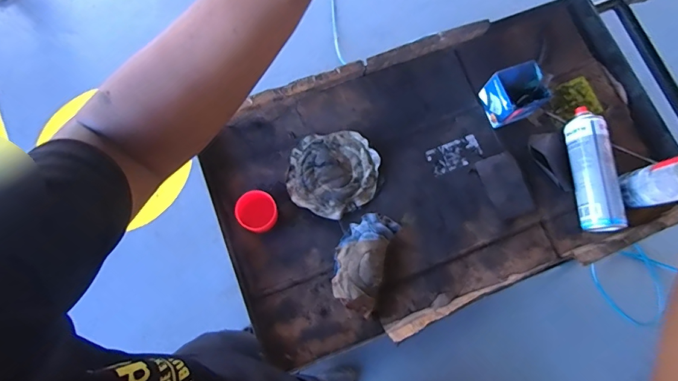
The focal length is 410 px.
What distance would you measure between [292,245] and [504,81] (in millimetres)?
461

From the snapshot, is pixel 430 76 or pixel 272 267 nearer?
pixel 272 267

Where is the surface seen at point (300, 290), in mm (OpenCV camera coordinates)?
(-65, 168, 683)

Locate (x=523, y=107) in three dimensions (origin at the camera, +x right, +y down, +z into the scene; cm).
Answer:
(31.3, -14.2, 68.6)

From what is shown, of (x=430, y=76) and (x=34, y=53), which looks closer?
(x=430, y=76)

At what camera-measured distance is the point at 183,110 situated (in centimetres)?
33.1

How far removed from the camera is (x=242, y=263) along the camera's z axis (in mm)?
698

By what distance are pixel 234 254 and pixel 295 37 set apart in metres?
1.13

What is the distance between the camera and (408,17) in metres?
1.74

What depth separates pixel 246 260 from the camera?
701mm

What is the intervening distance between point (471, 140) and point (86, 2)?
5.837 ft

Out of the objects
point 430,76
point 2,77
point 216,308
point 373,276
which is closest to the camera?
point 373,276

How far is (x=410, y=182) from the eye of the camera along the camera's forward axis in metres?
0.73

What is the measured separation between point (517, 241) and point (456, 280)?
0.13 meters

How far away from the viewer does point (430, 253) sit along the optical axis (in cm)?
69.9

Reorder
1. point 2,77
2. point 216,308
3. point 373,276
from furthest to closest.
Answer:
point 2,77 > point 216,308 > point 373,276

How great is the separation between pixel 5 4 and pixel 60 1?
0.639 feet

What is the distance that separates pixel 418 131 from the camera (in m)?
0.76

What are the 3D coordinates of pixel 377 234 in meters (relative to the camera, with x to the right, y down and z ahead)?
(0.065, 0.073, 0.679)

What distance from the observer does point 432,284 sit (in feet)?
2.26

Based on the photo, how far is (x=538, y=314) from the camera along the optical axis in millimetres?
1247

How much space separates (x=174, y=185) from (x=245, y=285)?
0.89 meters
